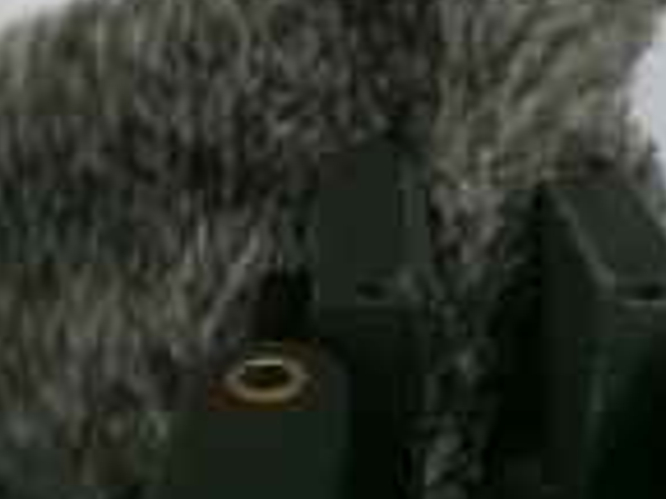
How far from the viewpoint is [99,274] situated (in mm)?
138

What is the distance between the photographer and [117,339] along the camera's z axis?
0.447ft

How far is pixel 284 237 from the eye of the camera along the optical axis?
125mm

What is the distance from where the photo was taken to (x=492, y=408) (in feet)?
0.343

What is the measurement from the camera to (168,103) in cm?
13.1

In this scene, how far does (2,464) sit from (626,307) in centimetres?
10.0

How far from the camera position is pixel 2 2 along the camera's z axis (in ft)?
0.658

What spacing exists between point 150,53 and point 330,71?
0.025 meters

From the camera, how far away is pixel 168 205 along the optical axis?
0.437ft

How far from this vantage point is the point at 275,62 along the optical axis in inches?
4.90

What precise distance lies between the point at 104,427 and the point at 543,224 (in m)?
0.067

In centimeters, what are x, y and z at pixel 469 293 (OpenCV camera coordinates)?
(1.4, 0.4, 10.5)

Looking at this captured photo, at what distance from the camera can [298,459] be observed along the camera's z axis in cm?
6.7

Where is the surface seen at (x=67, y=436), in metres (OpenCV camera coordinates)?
(-0.036, 0.025, 0.139)

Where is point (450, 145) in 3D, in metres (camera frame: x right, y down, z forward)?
(0.013, -0.012, 0.111)

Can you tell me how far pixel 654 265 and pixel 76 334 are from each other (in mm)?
83

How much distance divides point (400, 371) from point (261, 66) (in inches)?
2.20
